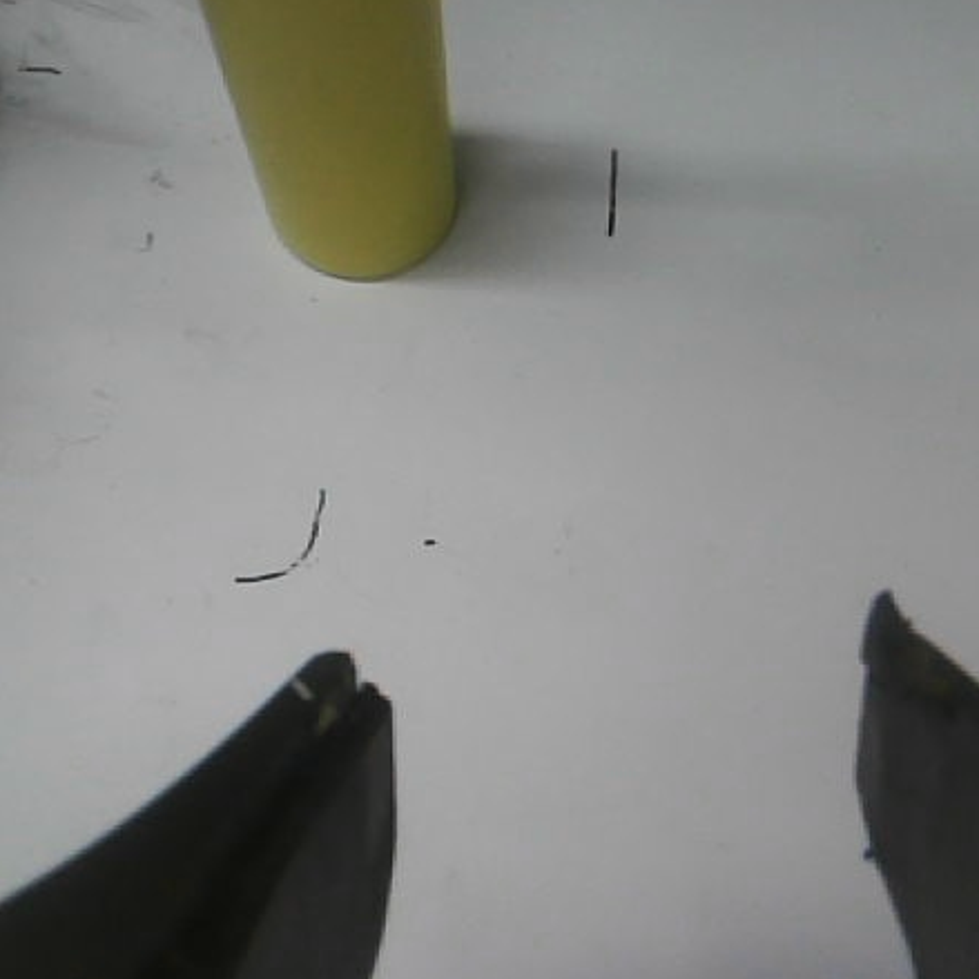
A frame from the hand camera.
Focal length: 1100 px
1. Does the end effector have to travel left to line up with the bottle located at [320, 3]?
yes
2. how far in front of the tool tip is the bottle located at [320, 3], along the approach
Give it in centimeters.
18 cm
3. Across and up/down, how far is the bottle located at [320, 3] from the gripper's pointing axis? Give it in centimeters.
7 cm left; 7 cm up
